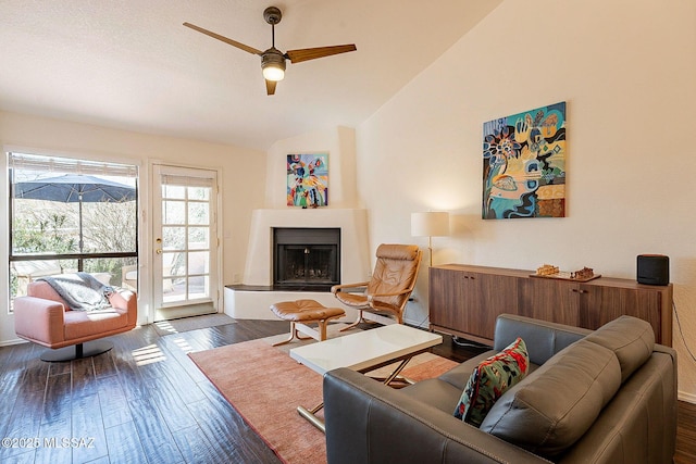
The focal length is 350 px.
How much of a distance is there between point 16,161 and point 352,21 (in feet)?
12.0

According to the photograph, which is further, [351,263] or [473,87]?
[351,263]

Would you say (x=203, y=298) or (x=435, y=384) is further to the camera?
(x=203, y=298)

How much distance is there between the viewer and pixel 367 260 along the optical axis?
488 centimetres

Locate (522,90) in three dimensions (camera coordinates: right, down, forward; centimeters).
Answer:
(160, -130, 326)

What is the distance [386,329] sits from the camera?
282 centimetres

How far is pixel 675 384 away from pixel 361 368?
1468mm

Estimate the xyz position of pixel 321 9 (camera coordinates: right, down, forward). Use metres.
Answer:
(-0.22, -1.80, 2.87)

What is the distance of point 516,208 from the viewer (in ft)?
10.8

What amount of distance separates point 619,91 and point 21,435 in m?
4.56

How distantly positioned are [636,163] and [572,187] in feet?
1.47

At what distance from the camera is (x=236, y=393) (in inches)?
99.4

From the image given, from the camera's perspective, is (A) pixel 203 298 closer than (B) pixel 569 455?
No

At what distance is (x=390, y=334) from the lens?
270cm

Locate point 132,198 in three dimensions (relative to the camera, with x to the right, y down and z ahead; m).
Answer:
(-2.67, -0.42, 4.39)

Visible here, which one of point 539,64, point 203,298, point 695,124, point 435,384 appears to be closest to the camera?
point 435,384

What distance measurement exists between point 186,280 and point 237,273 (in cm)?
69

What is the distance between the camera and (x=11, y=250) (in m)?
3.65

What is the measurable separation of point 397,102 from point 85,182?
150 inches

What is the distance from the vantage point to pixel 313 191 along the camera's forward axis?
5.03m

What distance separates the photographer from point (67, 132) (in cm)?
389

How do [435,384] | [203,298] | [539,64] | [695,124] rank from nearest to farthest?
[435,384] < [695,124] < [539,64] < [203,298]

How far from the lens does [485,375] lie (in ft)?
3.80
